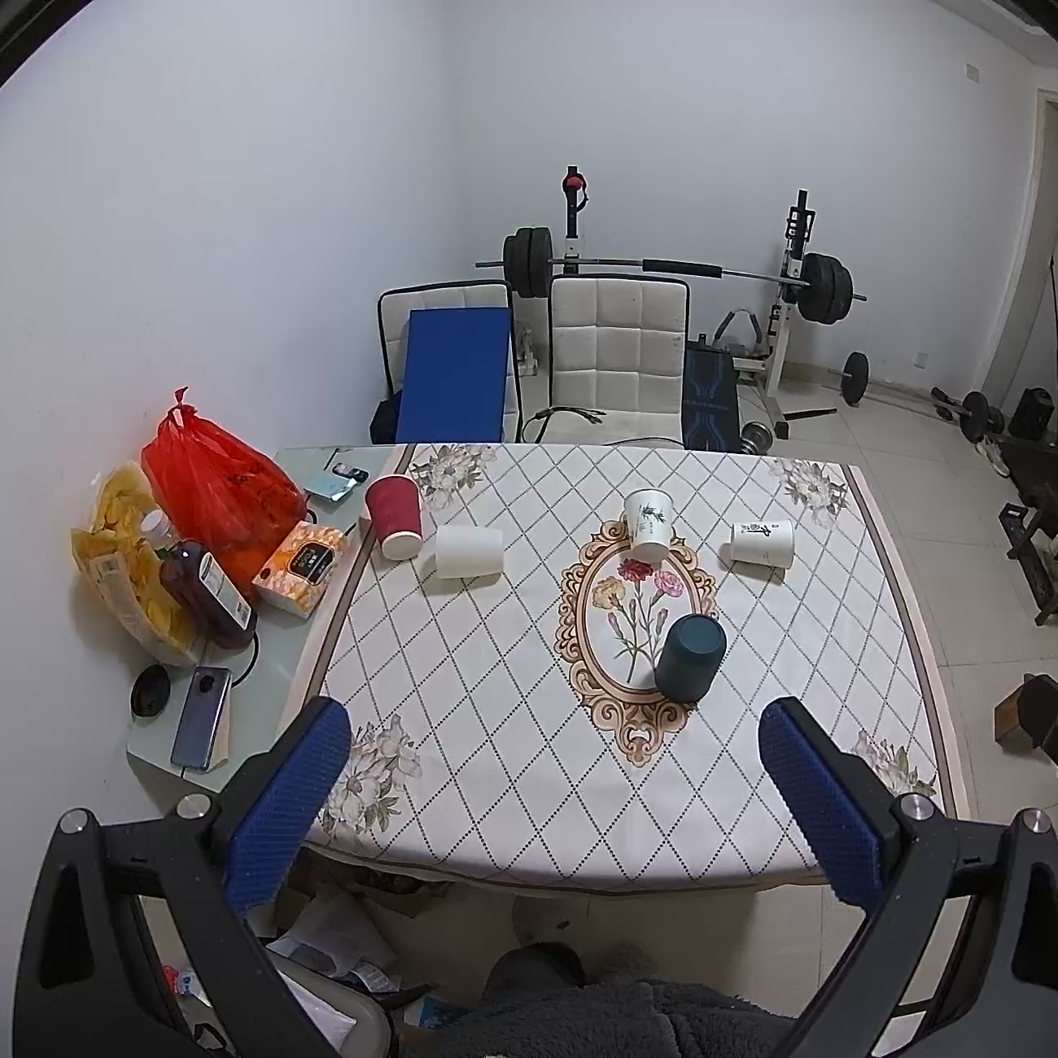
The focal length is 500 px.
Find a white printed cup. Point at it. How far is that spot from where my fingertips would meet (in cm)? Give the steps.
Where the fingertips would meet: pixel (550, 684), depth ≈ 13.1 cm
White printed cup: pixel (649, 522), depth ≈ 67.7 cm
Forward = object depth − fingertip depth = 67.7 − 13.1 = 54.6 cm
Right of the fingertips ≈ 13.4 cm
Down from the fingertips ≈ -7.7 cm
Total distance = √(forward² + right² + down²) = √(54.6² + 13.4² + (-7.7)²) = 56.7 cm
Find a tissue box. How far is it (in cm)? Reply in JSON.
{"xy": [301, 565], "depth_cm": 66.2}
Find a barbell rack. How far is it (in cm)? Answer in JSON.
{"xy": [795, 244], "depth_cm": 166.9}
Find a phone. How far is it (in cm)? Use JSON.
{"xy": [201, 716], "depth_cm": 54.8}
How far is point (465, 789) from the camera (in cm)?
50.6
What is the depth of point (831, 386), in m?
2.408
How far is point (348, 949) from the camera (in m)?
0.734
